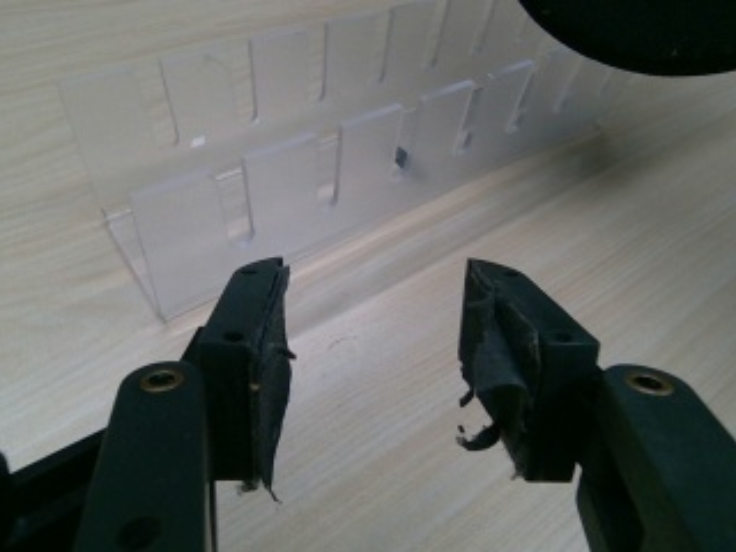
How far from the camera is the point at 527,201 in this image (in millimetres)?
280

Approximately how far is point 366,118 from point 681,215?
0.687ft

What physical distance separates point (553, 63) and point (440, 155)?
0.232 ft

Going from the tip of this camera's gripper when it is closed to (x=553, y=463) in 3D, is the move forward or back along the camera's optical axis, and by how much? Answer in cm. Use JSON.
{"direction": "back", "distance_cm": 3.4}

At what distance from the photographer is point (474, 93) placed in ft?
0.70

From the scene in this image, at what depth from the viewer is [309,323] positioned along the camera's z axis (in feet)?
0.69

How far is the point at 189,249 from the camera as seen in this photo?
0.17 metres

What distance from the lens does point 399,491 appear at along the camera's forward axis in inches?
6.81

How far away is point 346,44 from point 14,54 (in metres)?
0.22

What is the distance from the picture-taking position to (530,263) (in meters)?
0.25

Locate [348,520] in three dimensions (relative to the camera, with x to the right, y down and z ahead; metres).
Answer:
(-0.007, 0.081, 0.164)

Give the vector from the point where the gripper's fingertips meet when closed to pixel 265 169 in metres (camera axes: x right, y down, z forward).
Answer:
(-0.036, -0.043, 0.051)

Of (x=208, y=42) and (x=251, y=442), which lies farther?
(x=208, y=42)

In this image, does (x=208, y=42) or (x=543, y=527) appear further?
(x=208, y=42)

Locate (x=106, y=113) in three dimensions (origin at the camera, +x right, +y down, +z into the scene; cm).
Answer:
(-10.2, -6.3, 18.7)

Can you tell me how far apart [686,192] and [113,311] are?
0.32 metres

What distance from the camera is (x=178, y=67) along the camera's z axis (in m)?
0.19

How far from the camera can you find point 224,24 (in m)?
0.35

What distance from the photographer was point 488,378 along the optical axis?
87 mm

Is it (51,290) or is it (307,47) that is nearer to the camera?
(51,290)

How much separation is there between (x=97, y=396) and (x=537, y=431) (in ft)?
0.52

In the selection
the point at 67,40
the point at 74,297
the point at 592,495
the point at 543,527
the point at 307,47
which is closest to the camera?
the point at 592,495

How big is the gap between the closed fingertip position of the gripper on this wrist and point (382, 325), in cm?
10.1

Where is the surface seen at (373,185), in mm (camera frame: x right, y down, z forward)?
(2, -39, 214)

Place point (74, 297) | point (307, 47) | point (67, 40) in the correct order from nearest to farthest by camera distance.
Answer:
point (74, 297), point (307, 47), point (67, 40)

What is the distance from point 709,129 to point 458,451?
0.31 m

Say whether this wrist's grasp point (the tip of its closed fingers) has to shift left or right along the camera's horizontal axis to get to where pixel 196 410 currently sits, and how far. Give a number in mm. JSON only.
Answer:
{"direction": "left", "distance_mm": 24}
